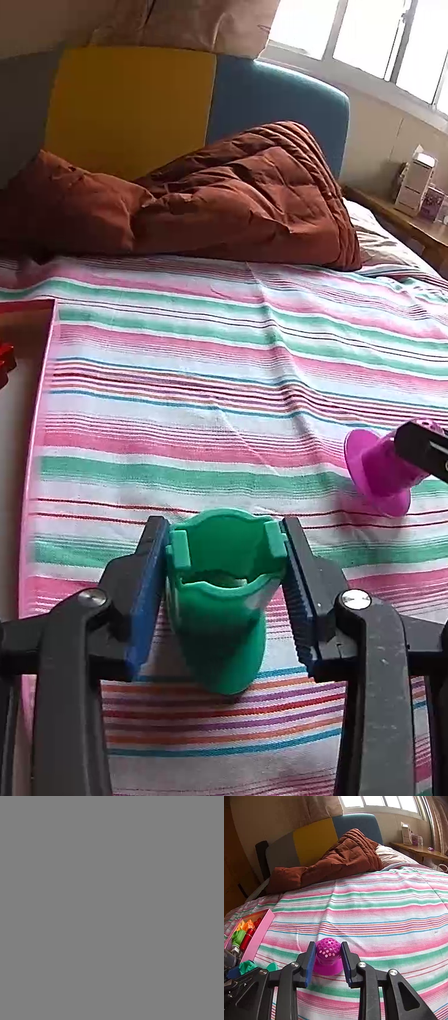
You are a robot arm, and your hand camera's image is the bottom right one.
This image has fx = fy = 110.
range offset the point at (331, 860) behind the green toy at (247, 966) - 25.7 cm.
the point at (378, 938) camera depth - 16.8 cm.
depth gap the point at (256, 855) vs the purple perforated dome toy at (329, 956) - 91.8 cm.
